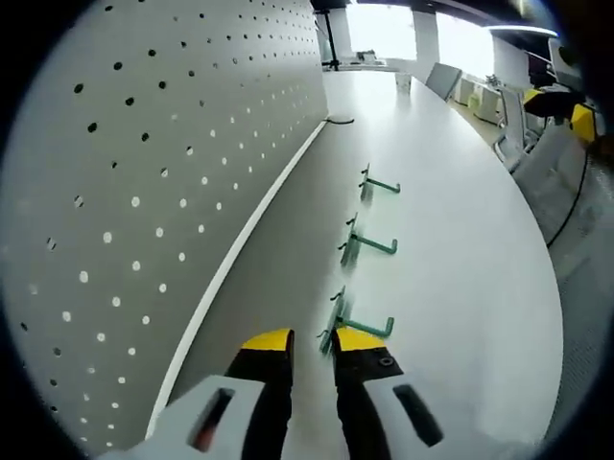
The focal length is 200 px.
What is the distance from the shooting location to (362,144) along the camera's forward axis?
0.28 meters

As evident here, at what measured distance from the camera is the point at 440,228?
160mm

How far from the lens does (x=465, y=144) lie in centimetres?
26.5

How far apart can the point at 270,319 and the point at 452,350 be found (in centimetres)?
13.1

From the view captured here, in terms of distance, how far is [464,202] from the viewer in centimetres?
17.5

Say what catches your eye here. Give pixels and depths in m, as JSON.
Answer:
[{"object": "white tabletop", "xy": [460, 240], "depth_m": 0.148}, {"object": "white perforated pegboard", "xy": [163, 153], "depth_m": 0.090}]

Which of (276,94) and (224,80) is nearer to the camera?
(224,80)

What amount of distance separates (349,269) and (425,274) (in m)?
0.06

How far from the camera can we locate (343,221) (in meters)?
0.18

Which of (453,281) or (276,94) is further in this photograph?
(276,94)

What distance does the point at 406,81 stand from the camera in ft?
1.72

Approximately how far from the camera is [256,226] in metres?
0.20

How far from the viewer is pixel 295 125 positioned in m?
0.25

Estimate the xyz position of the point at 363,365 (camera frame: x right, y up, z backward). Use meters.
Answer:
(0.021, -0.053, -0.067)

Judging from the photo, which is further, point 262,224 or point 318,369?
point 262,224

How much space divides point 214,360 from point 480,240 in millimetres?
248

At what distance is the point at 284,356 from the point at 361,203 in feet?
0.52

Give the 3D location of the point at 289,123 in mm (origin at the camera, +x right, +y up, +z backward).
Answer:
(-27, 141, -229)
